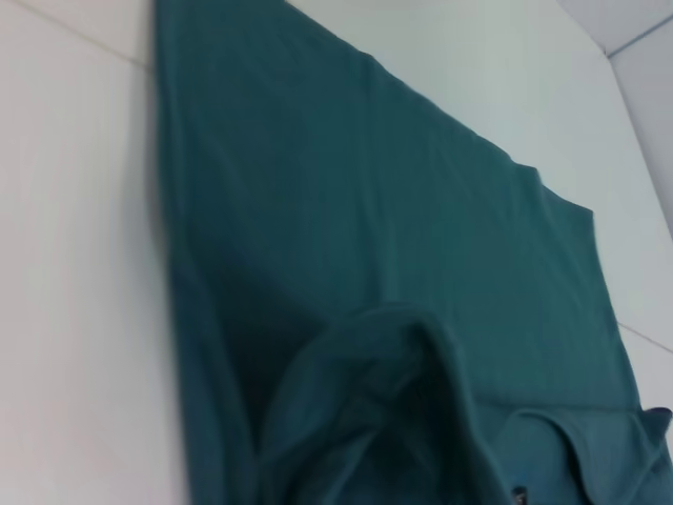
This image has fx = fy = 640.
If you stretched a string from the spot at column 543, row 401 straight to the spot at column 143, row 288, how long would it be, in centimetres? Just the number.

33.1

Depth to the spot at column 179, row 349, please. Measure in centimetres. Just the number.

28.2

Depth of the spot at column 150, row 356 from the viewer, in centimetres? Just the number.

27.3

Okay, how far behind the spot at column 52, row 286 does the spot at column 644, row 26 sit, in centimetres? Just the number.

79.6

